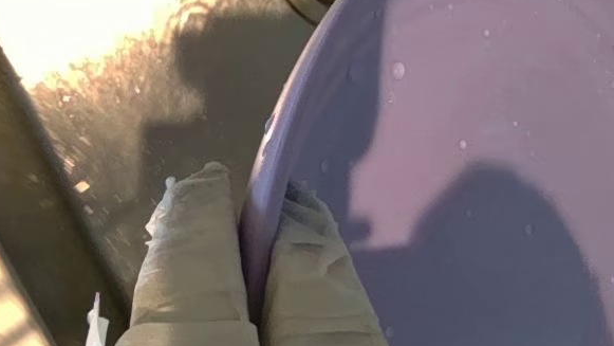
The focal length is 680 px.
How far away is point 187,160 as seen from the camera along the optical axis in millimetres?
523

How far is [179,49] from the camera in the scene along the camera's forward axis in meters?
0.51

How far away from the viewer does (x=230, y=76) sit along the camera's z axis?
0.53m

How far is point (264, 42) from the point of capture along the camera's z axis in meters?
0.53

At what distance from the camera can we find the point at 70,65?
1.586ft

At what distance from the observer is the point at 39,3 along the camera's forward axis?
0.47 meters

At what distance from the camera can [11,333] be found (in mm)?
279
